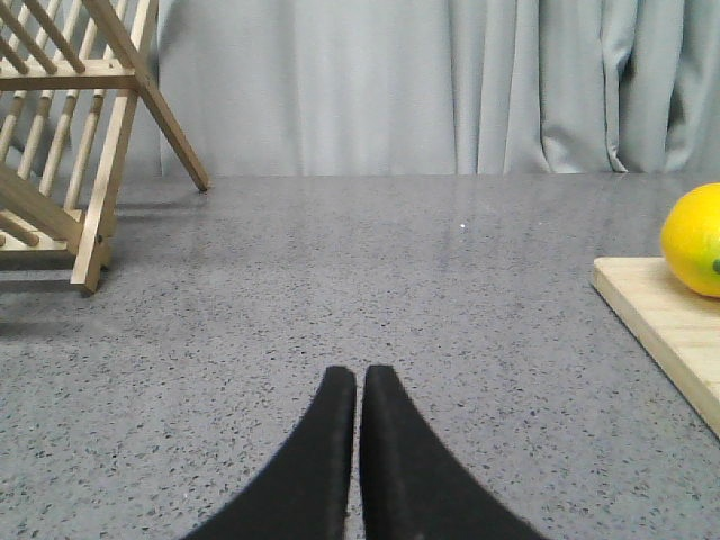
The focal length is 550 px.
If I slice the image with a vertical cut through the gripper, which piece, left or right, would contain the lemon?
right

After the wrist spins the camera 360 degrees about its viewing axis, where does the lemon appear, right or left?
right

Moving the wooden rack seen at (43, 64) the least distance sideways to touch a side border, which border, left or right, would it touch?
left

